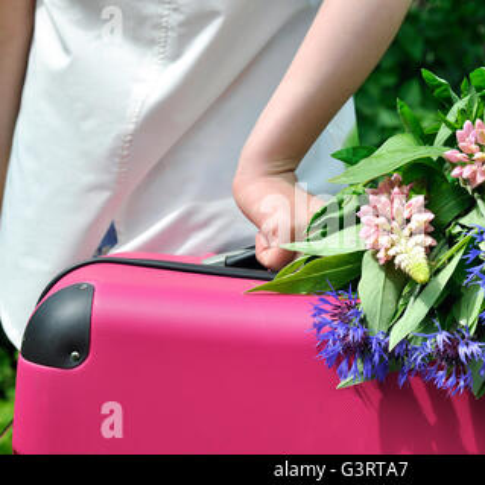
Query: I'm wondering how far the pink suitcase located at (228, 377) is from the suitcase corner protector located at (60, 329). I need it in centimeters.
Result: 14 centimeters
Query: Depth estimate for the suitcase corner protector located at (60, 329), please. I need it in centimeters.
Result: 96 centimeters
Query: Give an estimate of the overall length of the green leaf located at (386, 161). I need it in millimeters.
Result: 93 millimeters
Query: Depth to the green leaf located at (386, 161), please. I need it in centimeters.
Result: 94 centimeters
